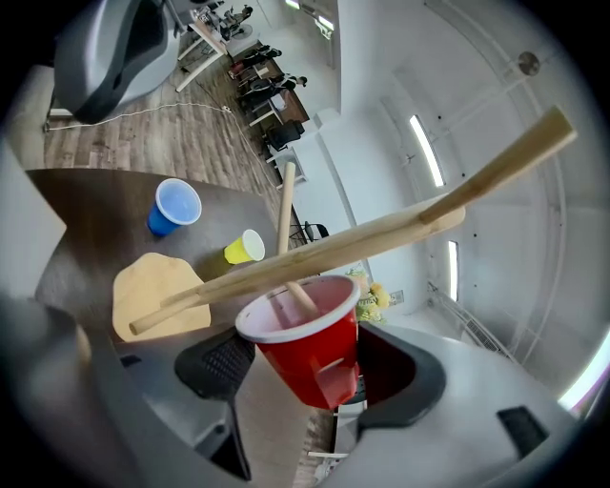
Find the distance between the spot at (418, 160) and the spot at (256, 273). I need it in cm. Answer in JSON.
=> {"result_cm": 372}
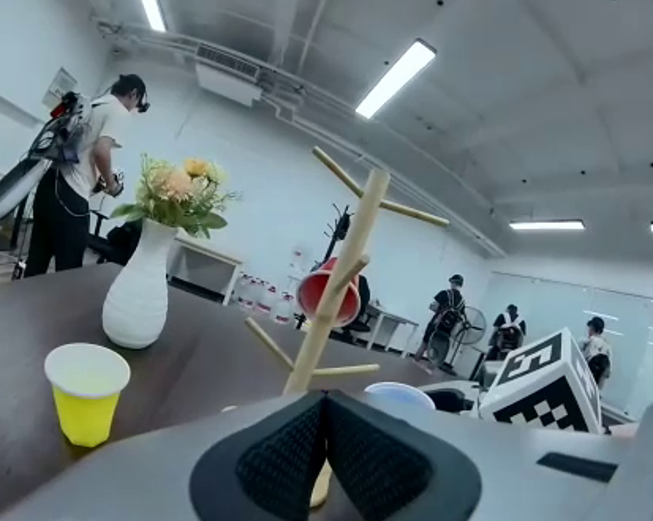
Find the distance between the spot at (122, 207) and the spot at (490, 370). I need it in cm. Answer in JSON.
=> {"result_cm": 51}
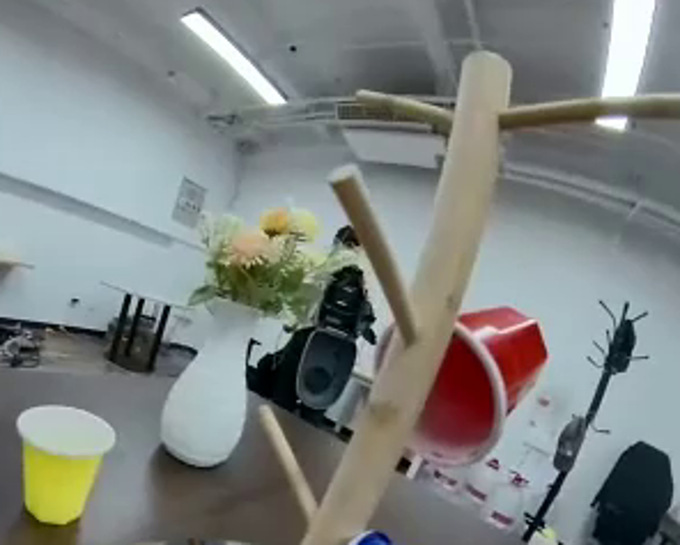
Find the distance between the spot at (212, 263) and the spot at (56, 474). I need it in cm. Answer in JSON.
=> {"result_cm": 26}
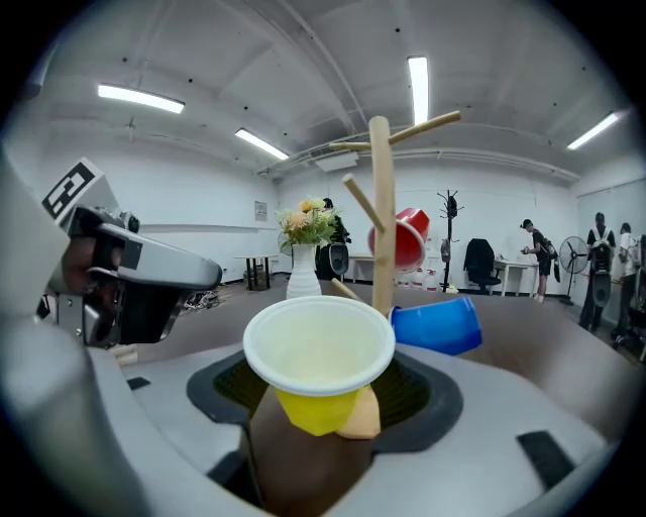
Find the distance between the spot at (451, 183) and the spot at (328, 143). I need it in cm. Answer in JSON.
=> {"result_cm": 252}
